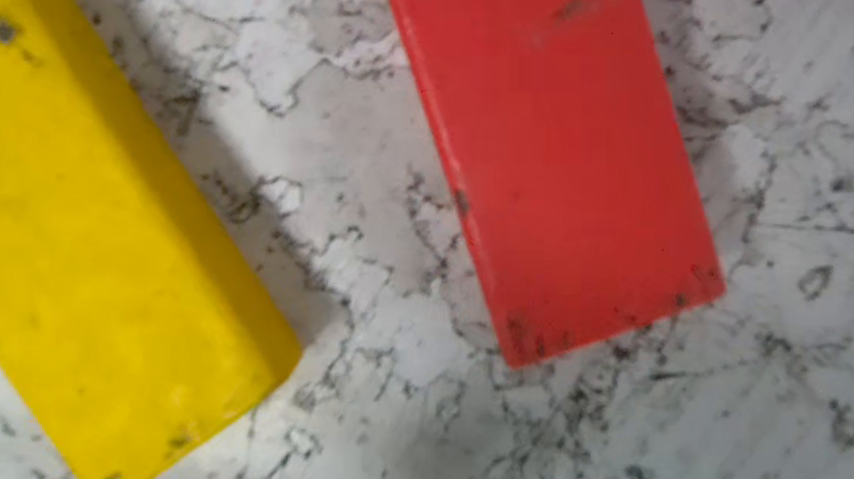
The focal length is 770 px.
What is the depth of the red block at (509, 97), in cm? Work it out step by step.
True size ≈ 3.0 cm
Edges: (431, 123), (656, 51)
Apparent size = √((656 − 431)² + (123 − 51)²) = 236 px
Depth = focal length × true size ÷ apparent size = 770 × 3.0 ÷ 236 = 9.8 cm
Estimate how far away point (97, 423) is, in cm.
9.9
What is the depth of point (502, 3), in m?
0.10
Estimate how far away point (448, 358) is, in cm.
11.4
